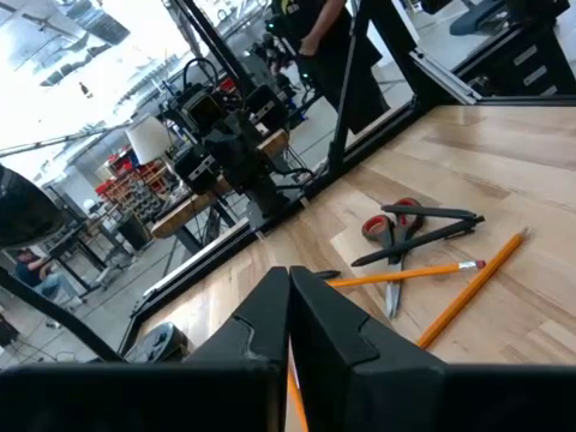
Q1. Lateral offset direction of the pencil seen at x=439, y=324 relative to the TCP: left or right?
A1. right

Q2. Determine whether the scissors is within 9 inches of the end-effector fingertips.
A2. No.

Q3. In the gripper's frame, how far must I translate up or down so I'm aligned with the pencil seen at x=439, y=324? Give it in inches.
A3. 5 down

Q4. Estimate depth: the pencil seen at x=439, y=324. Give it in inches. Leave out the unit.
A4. 12

